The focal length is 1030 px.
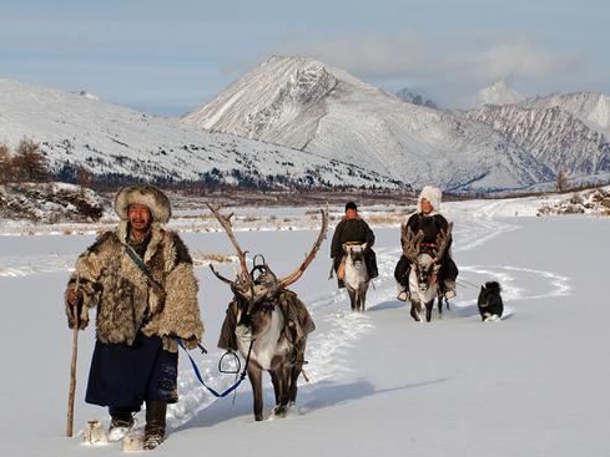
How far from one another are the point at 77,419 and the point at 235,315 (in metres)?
1.79

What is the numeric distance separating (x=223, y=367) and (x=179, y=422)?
119 inches

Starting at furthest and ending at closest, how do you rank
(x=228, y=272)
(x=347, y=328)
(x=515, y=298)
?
(x=228, y=272) → (x=515, y=298) → (x=347, y=328)

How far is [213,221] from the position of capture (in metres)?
71.4

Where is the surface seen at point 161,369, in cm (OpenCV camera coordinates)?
(-114, 112, 827)

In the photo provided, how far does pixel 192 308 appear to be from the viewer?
8282mm

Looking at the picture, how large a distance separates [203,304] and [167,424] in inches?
408

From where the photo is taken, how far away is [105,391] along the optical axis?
8147mm

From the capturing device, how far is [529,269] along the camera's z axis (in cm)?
2725

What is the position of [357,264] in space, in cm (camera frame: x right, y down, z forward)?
(91, 63, 1797)

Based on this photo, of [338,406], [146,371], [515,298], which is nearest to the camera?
[146,371]

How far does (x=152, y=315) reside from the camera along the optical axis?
8253 mm

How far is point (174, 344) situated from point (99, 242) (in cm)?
101

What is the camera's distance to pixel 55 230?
58301mm

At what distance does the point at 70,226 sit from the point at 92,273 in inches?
2443

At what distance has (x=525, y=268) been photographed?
27.7m

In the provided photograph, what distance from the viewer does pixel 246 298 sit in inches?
337

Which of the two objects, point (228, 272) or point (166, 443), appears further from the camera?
point (228, 272)

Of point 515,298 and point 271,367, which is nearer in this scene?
point 271,367

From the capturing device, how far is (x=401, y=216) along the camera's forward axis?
3034 inches

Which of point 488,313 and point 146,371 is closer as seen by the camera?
point 146,371

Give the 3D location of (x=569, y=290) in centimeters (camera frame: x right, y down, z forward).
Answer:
(548, 129, 2128)

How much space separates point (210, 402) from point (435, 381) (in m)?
2.49
